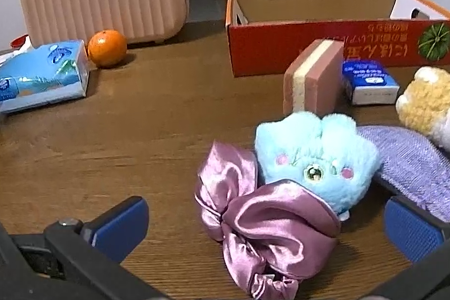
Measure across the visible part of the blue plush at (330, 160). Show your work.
True size ≈ 9.1 cm
Edge pixels: (256, 128), (372, 178)
Apparent size = sqrt((372 - 256)^2 + (178 - 128)^2) = 126 px
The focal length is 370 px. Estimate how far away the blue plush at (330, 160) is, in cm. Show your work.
Distance from the camera = focal length * true size / apparent size = 370 * 9.1 / 126 = 26.7 cm
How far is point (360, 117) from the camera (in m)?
0.385
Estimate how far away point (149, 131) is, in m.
0.379
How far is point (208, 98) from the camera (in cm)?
43.9
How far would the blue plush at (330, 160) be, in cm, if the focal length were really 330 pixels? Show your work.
Distance from the camera = focal length * true size / apparent size = 330 * 9.1 / 126 = 23.8 cm
